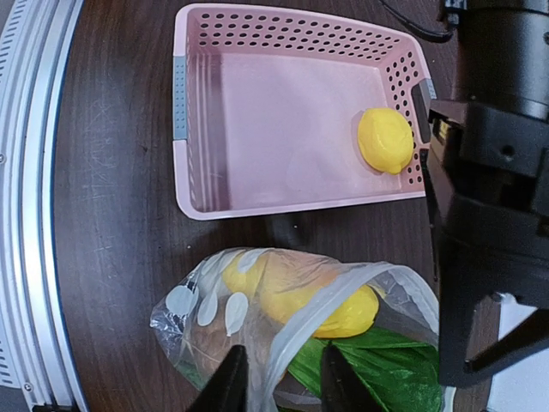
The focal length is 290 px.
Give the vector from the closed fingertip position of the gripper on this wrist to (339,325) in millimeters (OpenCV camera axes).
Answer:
(39, 27, 89)

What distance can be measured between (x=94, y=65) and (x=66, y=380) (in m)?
0.376

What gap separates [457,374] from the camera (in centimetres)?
8.0

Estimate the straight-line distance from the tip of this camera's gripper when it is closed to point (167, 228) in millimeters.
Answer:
231

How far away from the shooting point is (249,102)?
1.059 ft

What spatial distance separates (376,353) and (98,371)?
0.964 feet

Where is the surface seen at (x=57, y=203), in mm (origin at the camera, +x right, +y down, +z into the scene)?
(-240, 0, 254)

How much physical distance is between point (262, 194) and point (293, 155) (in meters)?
0.059

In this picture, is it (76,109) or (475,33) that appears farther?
(76,109)

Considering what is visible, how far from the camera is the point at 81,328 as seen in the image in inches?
9.78

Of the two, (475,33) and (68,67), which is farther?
(68,67)

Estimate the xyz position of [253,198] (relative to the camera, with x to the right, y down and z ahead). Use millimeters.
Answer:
(-27, -6, 315)

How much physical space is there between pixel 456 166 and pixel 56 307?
362 millimetres

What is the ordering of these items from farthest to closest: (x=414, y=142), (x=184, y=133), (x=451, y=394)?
1. (x=414, y=142)
2. (x=184, y=133)
3. (x=451, y=394)

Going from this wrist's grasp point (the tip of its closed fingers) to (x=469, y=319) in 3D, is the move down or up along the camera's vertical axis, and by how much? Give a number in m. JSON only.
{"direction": "up", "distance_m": 0.023}

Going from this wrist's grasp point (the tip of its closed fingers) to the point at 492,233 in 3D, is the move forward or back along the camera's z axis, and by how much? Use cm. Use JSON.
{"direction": "back", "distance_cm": 4.3}

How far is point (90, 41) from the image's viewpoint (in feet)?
0.898

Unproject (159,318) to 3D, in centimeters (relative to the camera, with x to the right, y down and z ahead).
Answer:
(-12.7, 12.0, 27.4)

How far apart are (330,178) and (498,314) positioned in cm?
46.0

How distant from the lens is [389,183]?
366mm

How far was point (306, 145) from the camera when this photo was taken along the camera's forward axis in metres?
0.338

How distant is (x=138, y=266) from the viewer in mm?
276

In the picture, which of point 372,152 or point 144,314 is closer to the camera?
point 144,314

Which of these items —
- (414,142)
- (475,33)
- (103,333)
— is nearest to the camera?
(475,33)

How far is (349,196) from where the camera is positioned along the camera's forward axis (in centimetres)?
34.7

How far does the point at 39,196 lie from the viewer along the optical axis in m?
0.246

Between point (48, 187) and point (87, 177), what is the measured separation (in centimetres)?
5.2
